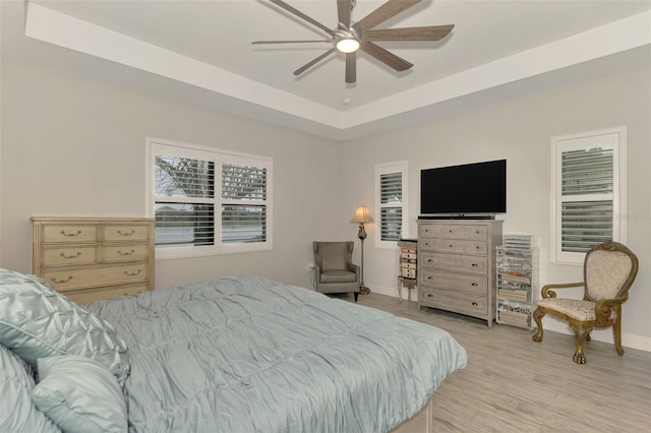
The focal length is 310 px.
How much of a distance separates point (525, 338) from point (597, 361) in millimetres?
618

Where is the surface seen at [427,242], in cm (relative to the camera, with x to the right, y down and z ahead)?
(141, 36, 428)

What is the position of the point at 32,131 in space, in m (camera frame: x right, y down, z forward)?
(-2.84, -0.82, 3.00)

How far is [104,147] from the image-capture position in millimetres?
3404

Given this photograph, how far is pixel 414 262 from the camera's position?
4.61 m

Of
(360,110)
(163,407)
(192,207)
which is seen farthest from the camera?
(360,110)

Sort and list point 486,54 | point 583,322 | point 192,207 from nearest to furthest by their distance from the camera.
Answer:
point 583,322
point 486,54
point 192,207

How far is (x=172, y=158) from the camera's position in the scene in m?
3.90

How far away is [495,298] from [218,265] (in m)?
3.61

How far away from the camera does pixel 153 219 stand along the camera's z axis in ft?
11.3

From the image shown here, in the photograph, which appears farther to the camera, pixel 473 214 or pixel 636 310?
pixel 473 214

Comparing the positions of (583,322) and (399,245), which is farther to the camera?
(399,245)

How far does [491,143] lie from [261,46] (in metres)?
3.11

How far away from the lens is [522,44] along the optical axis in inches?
124

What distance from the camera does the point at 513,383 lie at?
8.05 feet

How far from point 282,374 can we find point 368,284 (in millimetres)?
4369

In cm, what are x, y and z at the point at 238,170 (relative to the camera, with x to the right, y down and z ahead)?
(-127, -68, 454)

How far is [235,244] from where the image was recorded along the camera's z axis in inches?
176

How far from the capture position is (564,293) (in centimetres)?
355

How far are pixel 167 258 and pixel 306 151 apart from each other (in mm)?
2777

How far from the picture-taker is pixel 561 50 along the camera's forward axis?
10.0 feet

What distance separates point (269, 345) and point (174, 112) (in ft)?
11.2

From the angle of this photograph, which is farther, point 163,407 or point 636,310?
point 636,310
